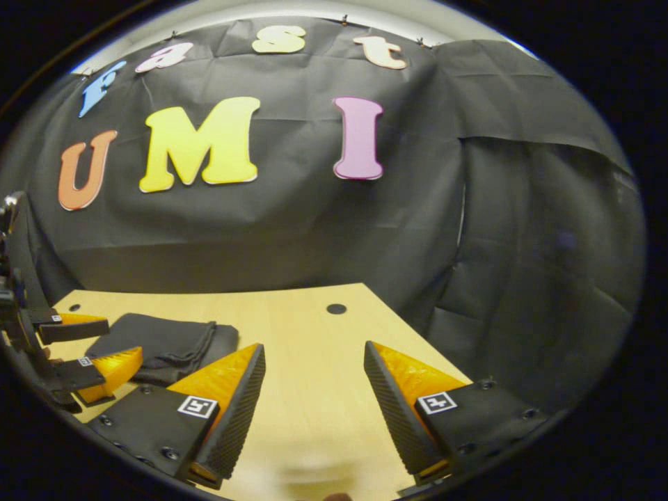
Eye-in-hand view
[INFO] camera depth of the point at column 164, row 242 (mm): 571
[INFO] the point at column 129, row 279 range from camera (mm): 546
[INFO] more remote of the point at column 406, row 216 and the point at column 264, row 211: point at column 406, row 216
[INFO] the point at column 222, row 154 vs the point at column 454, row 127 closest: point at column 222, row 154
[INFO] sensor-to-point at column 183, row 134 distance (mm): 495
